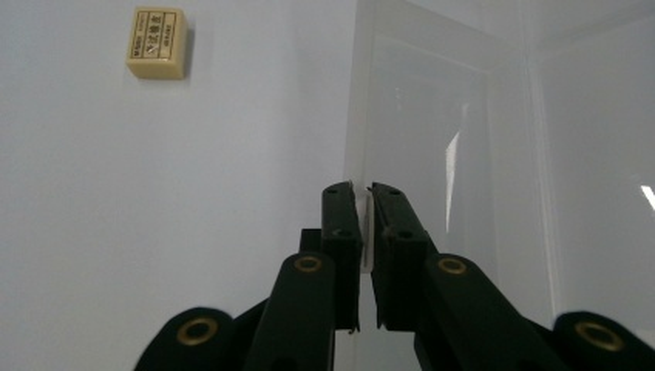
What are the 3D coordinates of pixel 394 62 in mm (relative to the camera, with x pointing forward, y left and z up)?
(122, -25, 45)

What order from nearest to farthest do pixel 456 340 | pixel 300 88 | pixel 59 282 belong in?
pixel 456 340 < pixel 59 282 < pixel 300 88

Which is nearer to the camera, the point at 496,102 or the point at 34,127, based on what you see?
the point at 496,102

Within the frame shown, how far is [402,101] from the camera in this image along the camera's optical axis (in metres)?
0.118

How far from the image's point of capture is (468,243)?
109mm

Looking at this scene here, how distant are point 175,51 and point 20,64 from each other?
0.076 metres

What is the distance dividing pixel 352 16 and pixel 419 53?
0.275ft

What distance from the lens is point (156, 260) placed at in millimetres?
141

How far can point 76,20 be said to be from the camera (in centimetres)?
17.1

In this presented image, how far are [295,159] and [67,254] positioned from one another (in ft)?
0.341

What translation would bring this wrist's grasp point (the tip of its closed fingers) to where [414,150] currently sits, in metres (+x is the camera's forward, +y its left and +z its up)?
(0.000, -0.020, 0.018)

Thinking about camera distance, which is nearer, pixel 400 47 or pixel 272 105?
pixel 400 47

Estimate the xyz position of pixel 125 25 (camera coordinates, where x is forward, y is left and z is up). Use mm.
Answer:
(174, 105, 83)

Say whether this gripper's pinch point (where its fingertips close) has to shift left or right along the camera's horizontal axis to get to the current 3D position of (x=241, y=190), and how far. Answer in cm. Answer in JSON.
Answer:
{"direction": "left", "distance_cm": 4.8}

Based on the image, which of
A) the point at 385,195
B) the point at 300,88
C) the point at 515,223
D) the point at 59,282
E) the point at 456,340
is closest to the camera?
the point at 456,340

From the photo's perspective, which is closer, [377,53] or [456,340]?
[456,340]

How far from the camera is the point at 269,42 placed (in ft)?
0.592

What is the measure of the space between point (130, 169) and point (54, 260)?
4.7 centimetres

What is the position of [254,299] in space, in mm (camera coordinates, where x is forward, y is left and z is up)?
(141, 31, -48)

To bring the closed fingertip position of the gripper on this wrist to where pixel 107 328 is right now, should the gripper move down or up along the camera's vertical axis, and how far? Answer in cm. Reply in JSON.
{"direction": "down", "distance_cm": 5.0}

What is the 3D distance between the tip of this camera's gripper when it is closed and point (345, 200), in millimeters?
38

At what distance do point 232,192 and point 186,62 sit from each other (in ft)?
0.243

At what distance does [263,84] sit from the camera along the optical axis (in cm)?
17.2

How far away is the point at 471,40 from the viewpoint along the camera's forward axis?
0.129 metres

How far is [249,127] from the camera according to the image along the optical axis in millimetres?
164

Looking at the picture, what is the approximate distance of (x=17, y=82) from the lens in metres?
0.158

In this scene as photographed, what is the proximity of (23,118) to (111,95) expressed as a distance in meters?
0.038
